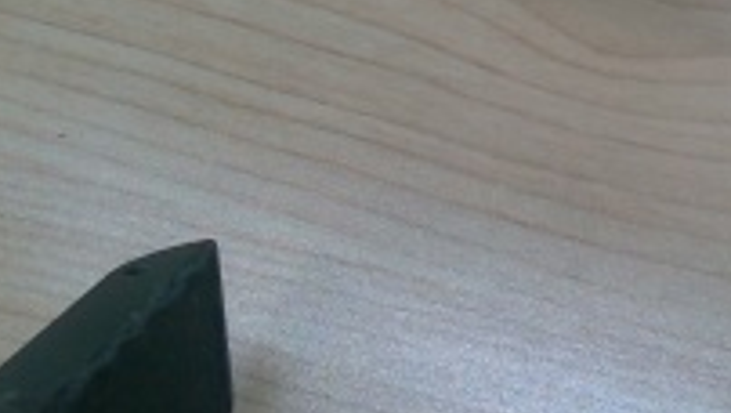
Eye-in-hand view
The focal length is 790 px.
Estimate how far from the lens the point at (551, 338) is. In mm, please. 103 millimetres
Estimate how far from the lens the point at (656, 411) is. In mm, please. 96 millimetres
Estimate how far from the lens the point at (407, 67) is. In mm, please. 130 millimetres
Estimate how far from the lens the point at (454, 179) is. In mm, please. 118 millimetres
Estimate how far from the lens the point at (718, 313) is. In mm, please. 102 millimetres
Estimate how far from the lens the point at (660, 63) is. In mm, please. 124 millimetres
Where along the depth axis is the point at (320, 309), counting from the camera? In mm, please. 110 millimetres
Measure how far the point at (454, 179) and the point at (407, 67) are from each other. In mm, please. 23 millimetres
